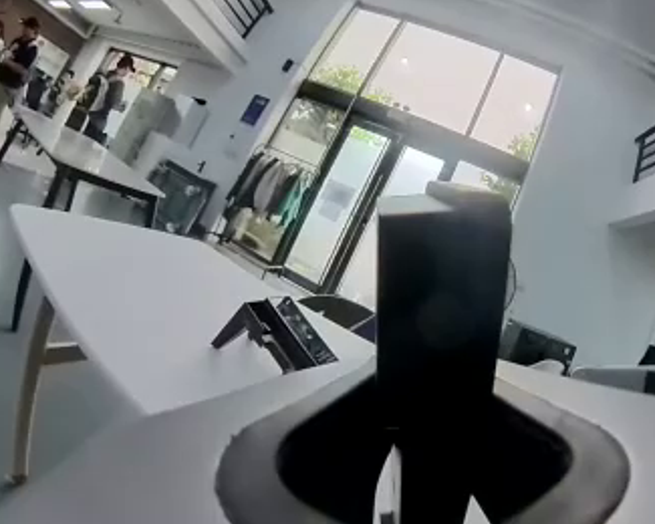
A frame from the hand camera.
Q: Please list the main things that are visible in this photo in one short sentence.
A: The photo shows white tables, a black angled object, a rack of clothes, glass doors, large windows and some people in the background.
Q: Say the depth of the point at pixel (x=442, y=377). Measure in centimetres.
A: 7 cm
Q: Along the viewing direction, how far away is the surface at (x=242, y=119) in centimetres?
A: 413 cm
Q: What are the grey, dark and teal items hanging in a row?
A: Clothes on a rack
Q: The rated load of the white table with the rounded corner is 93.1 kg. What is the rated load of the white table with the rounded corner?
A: The rated load of the table is 93.1 kg.
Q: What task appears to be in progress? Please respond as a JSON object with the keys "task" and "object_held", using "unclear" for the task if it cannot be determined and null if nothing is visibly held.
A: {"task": "unclear", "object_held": null}
